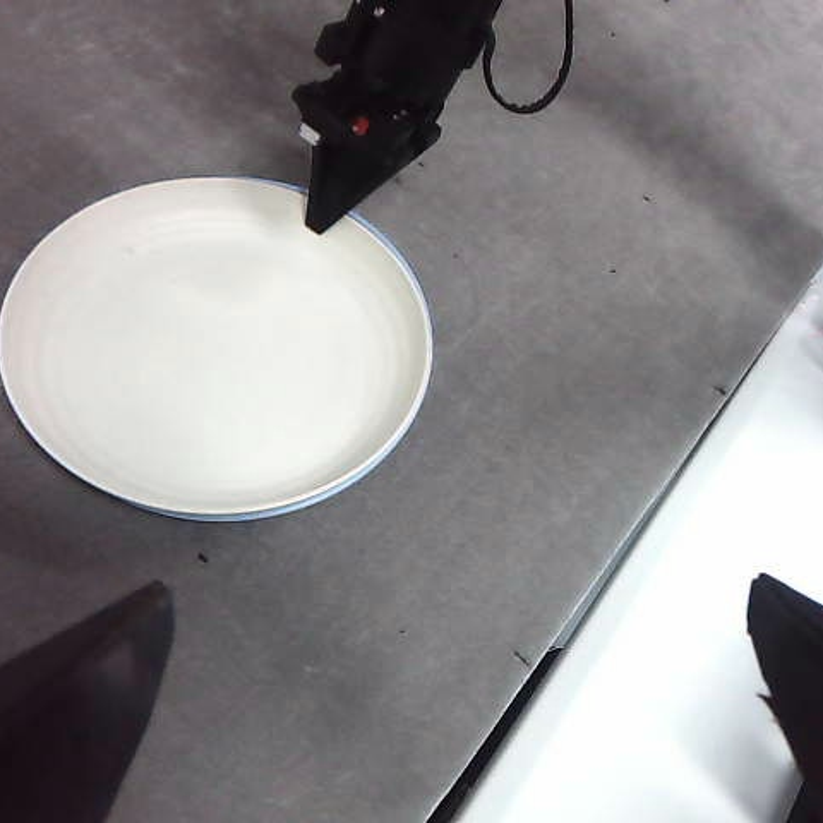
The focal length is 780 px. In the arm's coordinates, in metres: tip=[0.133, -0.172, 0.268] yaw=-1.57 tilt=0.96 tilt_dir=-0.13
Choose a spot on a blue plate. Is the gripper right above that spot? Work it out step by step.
Blue plate: at (271, 510)
Going straight down, the gripper lands at: (359, 810)
Error right in the image ≈ -0.052 m
Error up in the image ≈ 0.124 m
Image right, in the arm's axes = (cos(yaw), sin(yaw)) = (cos(-1.57), sin(-1.57)) = (0.001, -1.000)
Image up, in the arm's axes = (-sin(yaw), cos(yaw)) = (1.000, 0.001)
Move = error right × image right + error up × image up = -0.052 × (0.001, -1.000) + 0.124 × (1.000, 0.001) = (0.124, 0.052) m
Goal = tip + move = (0.133, -0.172) + (0.124, 0.052) = (0.257, -0.120) m
Length of the move = √(0.124² + 0.052²) = 0.134 m
Lined up (within 0.02 m)? 0.134 ≥ 0.02, so no
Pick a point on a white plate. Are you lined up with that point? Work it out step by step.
White plate: at (211, 369)
Going straight down, the gripper lands at: (359, 810)
Error right in the image ≈ -0.093 m
Error up in the image ≈ 0.202 m
Image right, in the arm's axes = (cos(yaw), sin(yaw)) = (cos(-1.57), sin(-1.57)) = (0.001, -1.000)
Image up, in the arm's axes = (-sin(yaw), cos(yaw)) = (1.000, 0.001)
Move = error right × image right + error up × image up = -0.093 × (0.001, -1.000) + 0.202 × (1.000, 0.001) = (0.202, 0.093) m
Goal = tip + move = (0.133, -0.172) + (0.202, 0.093) = (0.335, -0.079) m
Length of the move = √(0.202² + 0.093²) = 0.222 m
Lined up (within 0.02 m)? 0.222 ≥ 0.02, so no
